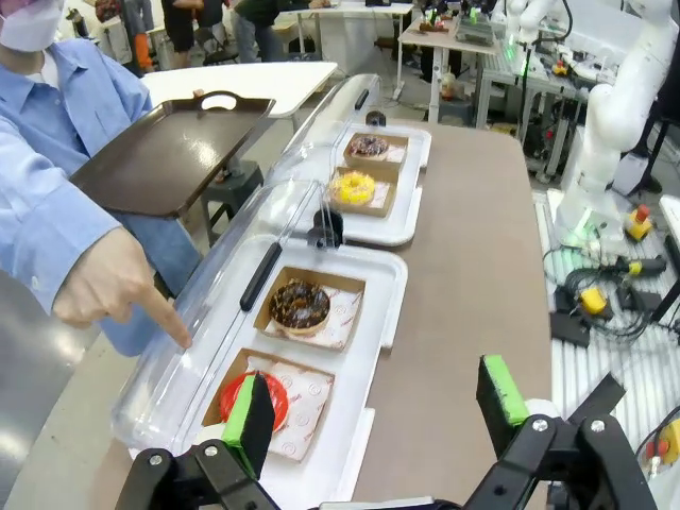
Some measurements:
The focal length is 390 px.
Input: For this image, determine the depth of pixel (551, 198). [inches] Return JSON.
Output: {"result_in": 40.2}
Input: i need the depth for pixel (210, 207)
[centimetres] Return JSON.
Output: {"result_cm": 204.5}
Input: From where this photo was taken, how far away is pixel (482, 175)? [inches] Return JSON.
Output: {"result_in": 33.8}
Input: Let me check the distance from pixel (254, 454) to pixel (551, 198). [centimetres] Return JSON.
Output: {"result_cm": 115.6}
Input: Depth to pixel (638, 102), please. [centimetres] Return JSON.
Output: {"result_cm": 59.6}
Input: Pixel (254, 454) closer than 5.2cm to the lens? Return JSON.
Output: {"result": false}
